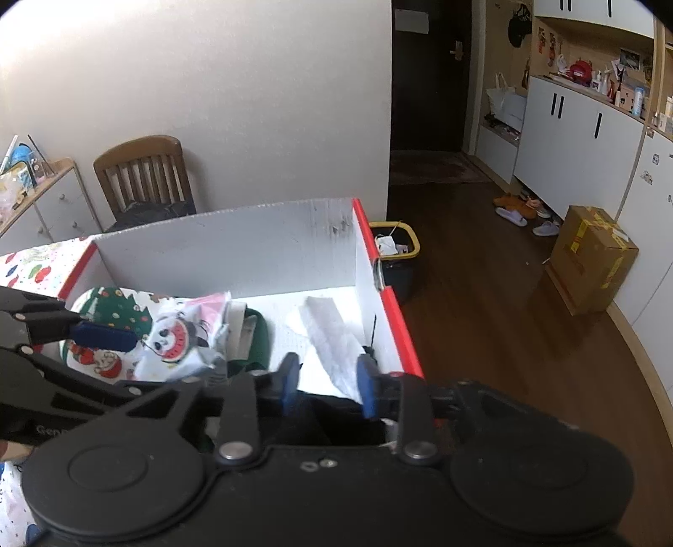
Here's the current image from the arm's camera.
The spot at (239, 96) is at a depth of 89.7 cm.
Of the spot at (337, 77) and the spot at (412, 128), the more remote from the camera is the spot at (412, 128).
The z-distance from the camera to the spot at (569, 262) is 121.0 cm.
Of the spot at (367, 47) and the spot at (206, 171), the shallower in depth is the spot at (367, 47).
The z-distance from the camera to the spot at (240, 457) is 5.2 cm.
